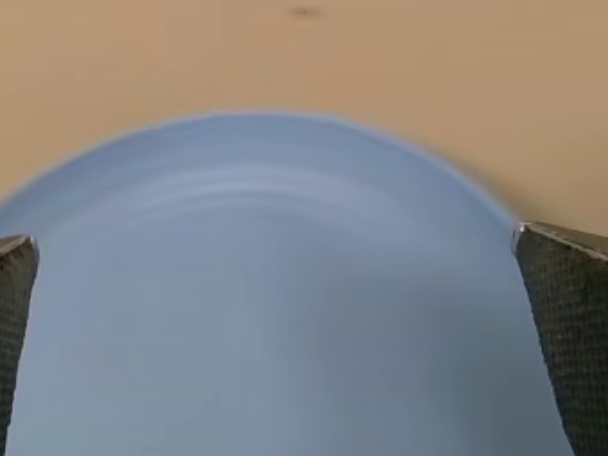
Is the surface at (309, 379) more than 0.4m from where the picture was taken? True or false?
false
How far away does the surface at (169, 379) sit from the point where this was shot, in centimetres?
Somewhere near 20.2cm.
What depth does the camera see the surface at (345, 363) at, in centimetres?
19.6cm or so.
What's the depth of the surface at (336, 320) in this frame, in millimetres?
I'd say 205mm.
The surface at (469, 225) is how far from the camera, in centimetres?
Around 20.2cm.
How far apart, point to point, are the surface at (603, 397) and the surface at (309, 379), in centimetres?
Close to 11.7cm.
